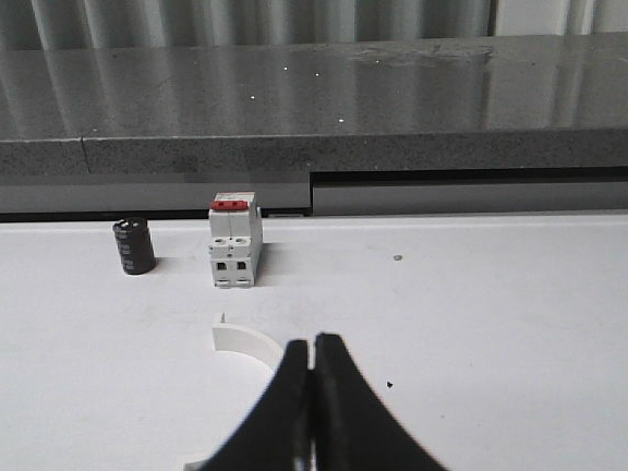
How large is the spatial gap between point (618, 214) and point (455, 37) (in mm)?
601

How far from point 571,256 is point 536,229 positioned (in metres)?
0.06

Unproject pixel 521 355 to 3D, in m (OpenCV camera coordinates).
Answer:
(0.147, 0.085, 0.383)

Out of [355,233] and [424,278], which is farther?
[355,233]

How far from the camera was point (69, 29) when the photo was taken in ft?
3.43

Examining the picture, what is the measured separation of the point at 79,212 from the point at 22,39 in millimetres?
647

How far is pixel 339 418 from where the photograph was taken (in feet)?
0.27

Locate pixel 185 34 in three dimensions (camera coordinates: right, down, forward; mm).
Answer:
(-247, -388, 1039)

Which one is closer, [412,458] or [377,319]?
[412,458]

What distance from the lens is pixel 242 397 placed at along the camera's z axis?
0.36 meters

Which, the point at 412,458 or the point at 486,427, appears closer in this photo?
the point at 412,458

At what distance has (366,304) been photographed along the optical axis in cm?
44.6

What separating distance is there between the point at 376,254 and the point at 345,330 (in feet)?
0.39

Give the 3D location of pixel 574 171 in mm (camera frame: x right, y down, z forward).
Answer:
(276, -68, 575)

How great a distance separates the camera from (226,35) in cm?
102.7

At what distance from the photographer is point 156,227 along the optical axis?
0.59m

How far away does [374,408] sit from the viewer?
84 mm

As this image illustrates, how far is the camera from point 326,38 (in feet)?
3.39

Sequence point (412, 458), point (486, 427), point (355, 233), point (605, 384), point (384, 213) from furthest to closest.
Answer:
point (384, 213), point (355, 233), point (605, 384), point (486, 427), point (412, 458)

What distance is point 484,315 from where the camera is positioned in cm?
42.6

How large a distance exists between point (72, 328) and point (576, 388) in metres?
0.38

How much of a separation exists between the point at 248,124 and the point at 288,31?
52.1 centimetres

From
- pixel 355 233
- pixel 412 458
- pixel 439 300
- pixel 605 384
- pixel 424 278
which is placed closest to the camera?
pixel 412 458
